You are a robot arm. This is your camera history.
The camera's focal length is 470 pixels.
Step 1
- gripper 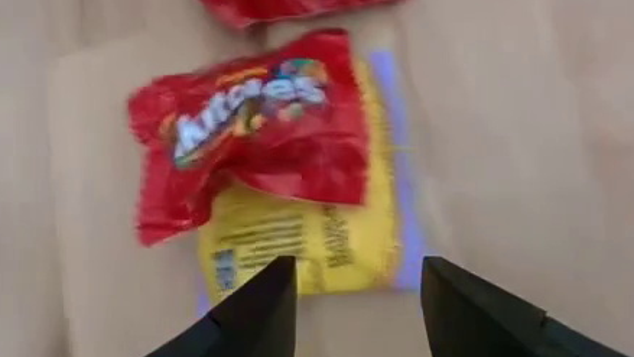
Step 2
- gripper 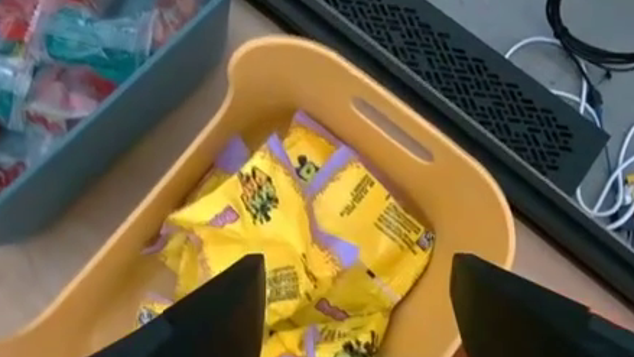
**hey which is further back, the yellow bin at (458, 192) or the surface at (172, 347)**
The yellow bin at (458, 192)

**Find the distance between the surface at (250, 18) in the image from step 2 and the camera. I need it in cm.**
Roughly 27.9 centimetres

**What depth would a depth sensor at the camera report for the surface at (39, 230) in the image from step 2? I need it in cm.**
Roughly 24.3 centimetres

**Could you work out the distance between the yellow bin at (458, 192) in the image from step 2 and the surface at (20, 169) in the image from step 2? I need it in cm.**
Roughly 22.2 centimetres

